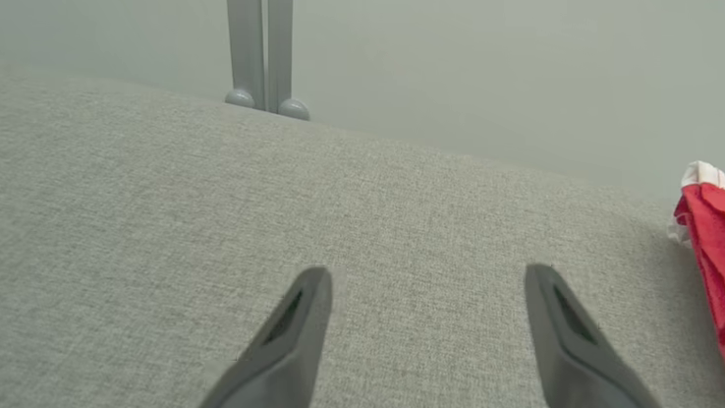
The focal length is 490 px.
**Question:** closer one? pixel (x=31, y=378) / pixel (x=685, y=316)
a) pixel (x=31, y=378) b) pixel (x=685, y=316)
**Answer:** a) pixel (x=31, y=378)

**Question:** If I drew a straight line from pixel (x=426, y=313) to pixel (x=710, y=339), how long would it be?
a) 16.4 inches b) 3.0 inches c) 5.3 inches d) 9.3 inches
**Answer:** c) 5.3 inches

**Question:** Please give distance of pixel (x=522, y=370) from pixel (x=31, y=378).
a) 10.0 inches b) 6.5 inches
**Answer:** b) 6.5 inches

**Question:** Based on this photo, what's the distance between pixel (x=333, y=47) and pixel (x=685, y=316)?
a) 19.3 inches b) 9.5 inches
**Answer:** a) 19.3 inches

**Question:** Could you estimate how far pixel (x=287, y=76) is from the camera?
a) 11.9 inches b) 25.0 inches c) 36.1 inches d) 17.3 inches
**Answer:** b) 25.0 inches

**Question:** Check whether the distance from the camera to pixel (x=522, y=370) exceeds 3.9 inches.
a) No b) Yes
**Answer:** b) Yes

